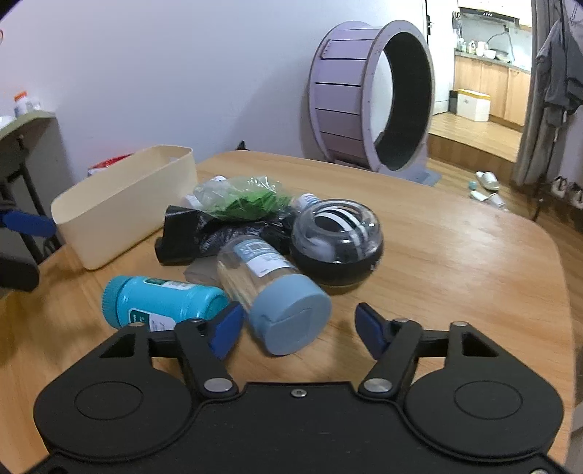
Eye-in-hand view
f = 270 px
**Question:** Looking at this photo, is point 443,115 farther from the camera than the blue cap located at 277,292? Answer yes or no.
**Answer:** Yes.

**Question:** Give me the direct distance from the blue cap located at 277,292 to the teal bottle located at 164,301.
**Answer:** ~7.2 cm.

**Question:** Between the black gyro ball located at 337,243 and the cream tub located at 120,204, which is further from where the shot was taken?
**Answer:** The cream tub.

